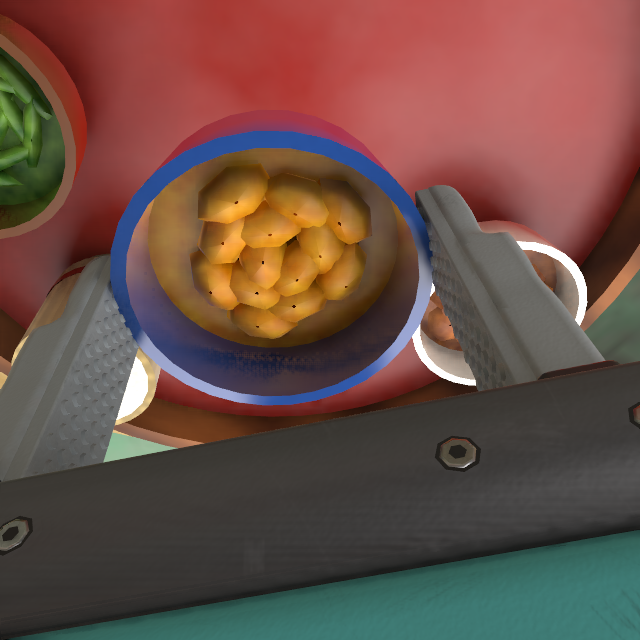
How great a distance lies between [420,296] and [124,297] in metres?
0.07

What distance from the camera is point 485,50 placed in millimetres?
224

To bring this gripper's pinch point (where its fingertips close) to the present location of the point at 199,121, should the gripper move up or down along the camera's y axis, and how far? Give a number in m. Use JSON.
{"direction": "up", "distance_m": 0.065}

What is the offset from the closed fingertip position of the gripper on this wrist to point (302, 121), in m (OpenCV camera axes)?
(0.008, -0.027, -0.024)

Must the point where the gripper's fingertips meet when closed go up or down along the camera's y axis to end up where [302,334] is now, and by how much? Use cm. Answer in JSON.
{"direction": "down", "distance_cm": 2.2}

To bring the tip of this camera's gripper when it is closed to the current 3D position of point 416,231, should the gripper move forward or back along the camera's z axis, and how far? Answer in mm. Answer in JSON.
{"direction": "back", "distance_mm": 21}

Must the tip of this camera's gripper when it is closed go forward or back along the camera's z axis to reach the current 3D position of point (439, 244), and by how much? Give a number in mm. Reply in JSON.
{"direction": "back", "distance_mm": 29}

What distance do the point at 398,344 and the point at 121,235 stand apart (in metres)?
0.07

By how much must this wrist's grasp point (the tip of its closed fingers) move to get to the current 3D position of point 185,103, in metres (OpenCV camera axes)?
(-0.043, -0.070, 0.077)

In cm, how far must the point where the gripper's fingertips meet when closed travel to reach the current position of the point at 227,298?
1.8

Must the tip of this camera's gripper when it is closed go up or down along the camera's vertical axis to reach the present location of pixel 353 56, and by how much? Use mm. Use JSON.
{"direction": "up", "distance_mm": 87}

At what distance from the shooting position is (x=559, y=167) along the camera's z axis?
25.5 cm

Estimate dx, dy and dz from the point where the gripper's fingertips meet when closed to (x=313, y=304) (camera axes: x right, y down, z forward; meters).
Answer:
(0.010, 0.014, 0.005)

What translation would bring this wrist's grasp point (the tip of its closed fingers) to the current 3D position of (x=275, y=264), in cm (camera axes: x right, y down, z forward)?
(0.0, 0.3, -0.3)

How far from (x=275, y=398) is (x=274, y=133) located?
75mm

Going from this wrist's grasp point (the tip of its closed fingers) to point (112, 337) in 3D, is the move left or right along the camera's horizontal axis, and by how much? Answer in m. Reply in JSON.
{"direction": "left", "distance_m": 0.036}

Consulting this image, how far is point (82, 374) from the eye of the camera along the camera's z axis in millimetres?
112

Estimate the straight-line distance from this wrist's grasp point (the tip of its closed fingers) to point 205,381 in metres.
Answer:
0.04

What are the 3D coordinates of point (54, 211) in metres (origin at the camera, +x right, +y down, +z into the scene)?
(-0.097, -0.040, 0.204)

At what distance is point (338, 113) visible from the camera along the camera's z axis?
0.23 metres
